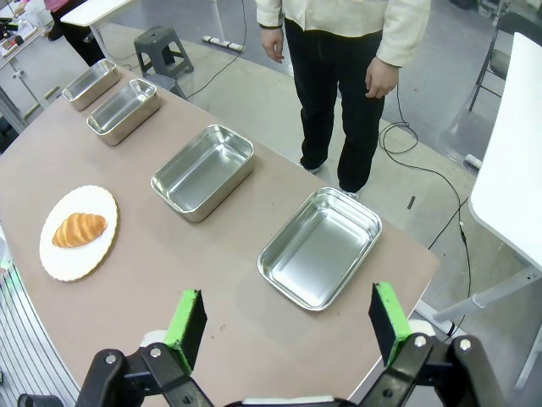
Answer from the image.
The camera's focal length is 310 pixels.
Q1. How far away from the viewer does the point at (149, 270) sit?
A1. That's 51.3cm.

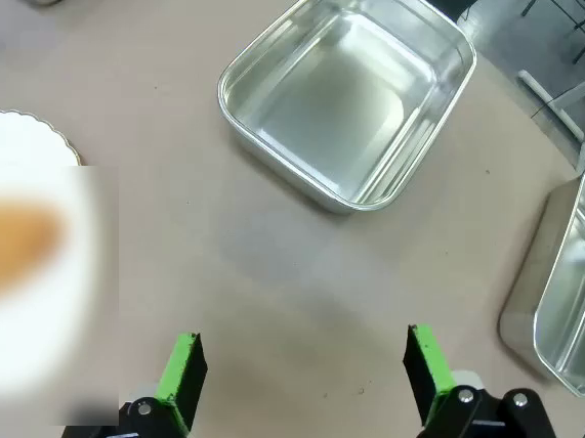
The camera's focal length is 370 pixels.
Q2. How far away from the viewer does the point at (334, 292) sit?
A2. That's 25.2cm.

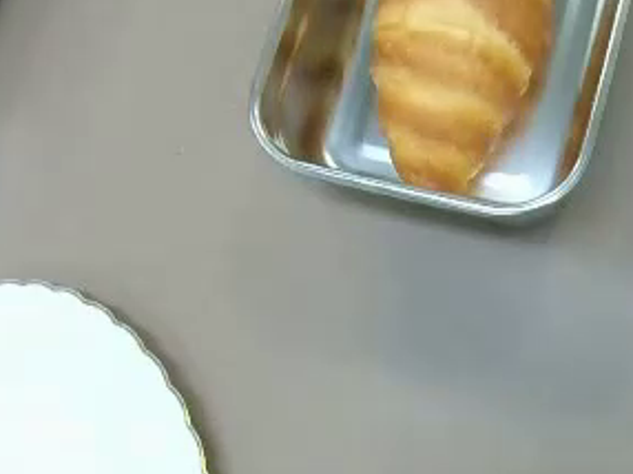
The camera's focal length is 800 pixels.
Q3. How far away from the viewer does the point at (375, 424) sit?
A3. That's 31.8cm.

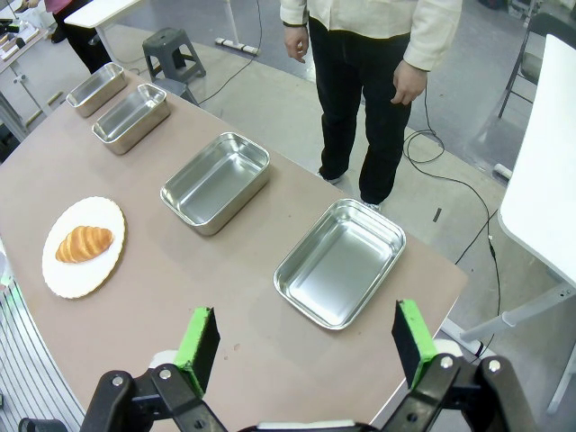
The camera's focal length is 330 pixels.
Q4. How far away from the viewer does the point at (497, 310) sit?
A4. That's 123.3cm.

